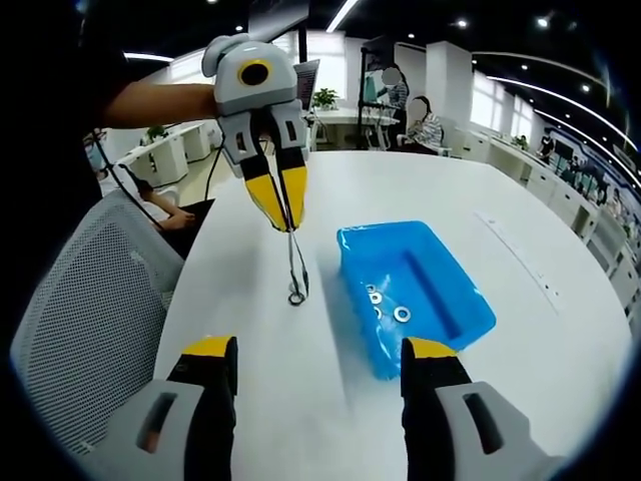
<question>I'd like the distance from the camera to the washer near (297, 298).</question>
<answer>234 mm</answer>
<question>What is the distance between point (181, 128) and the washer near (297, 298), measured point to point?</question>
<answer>4569 mm</answer>
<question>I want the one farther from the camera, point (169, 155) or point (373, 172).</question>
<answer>point (169, 155)</answer>
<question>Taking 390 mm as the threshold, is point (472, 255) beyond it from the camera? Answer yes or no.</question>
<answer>no</answer>
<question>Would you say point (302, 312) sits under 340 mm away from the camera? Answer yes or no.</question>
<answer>yes</answer>
